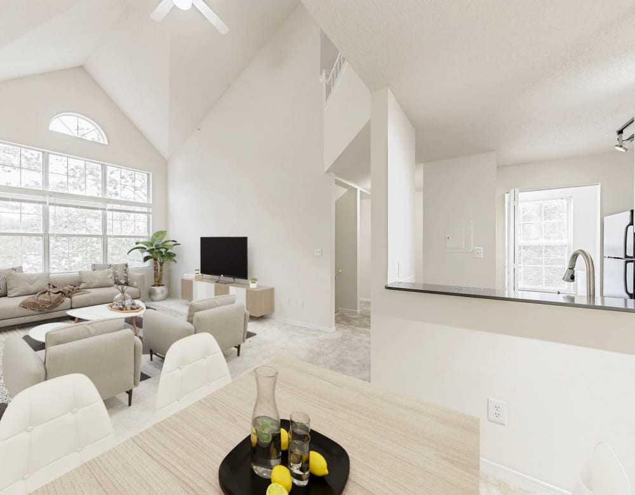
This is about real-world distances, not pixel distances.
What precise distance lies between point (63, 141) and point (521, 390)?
7422mm

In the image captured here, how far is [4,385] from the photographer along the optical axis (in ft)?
8.43

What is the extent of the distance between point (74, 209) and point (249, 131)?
12.3ft

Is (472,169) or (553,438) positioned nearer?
(553,438)

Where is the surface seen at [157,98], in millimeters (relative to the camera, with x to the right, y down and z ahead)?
(-3049, -2843, 5441)

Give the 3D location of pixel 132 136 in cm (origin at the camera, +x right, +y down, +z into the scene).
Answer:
(-405, -242, 623)

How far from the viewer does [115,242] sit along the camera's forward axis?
611 centimetres

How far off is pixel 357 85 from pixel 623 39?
2050 mm

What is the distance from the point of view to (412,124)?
2461 mm

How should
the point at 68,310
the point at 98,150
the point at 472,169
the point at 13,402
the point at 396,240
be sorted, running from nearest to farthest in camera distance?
the point at 13,402 → the point at 396,240 → the point at 472,169 → the point at 68,310 → the point at 98,150

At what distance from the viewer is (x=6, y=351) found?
211cm

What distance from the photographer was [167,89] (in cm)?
521

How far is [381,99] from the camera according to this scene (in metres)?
1.92

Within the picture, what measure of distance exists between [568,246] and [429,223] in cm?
184

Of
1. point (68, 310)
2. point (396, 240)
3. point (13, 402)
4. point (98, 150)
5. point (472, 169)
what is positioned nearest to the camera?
point (13, 402)

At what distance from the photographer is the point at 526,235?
4031 millimetres

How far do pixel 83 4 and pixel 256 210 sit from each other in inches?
143

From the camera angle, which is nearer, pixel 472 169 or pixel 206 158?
pixel 472 169

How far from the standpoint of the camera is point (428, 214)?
3670mm

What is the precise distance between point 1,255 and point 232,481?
21.2 ft

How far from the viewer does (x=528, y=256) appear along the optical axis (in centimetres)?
401

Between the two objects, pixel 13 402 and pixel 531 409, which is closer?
pixel 13 402

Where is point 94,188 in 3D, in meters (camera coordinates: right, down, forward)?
(-4.53, -1.19, 5.79)
